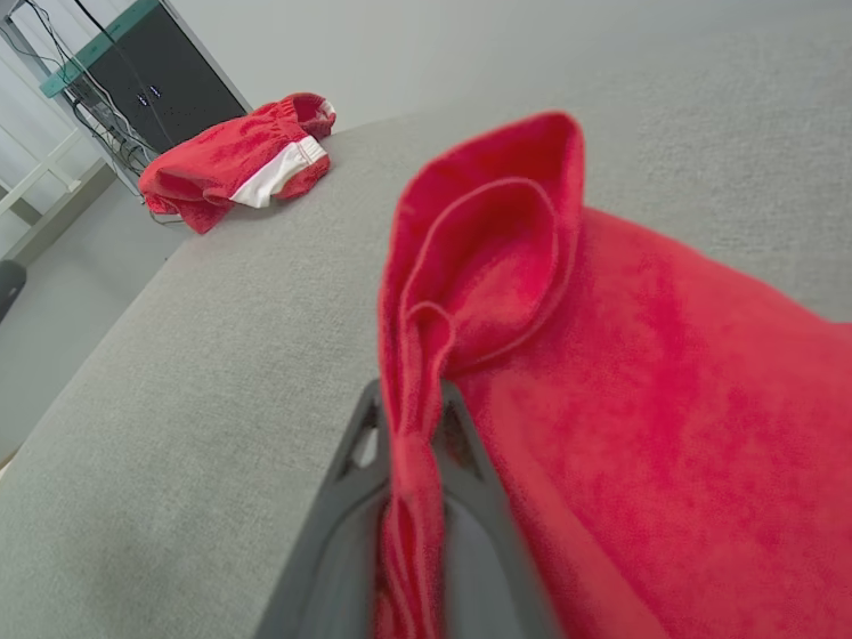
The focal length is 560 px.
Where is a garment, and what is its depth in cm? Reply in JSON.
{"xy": [253, 161], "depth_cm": 44.2}
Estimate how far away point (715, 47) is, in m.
0.307
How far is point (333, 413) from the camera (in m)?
0.261
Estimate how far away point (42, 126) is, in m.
2.469
